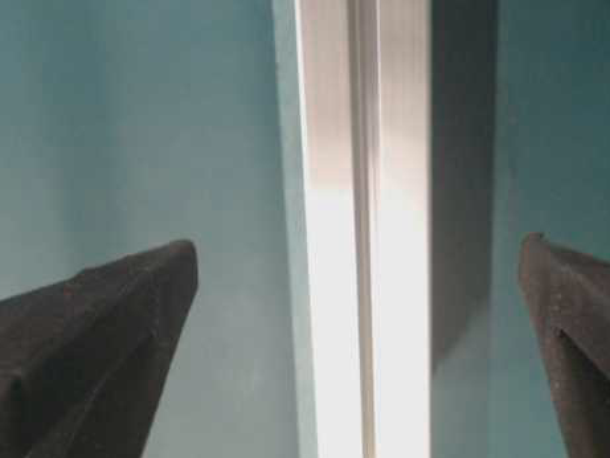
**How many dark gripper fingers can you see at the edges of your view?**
You can see two dark gripper fingers.

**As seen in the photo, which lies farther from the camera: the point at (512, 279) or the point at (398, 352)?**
Looks like the point at (512, 279).

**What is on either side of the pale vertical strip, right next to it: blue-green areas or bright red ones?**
Blue-green areas

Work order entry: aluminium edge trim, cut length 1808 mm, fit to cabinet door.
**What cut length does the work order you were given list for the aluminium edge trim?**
The listed cut length is 1808 mm.

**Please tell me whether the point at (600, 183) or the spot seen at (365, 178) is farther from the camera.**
The point at (600, 183) sits farther back.

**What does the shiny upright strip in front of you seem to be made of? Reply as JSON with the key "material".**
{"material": "metal"}

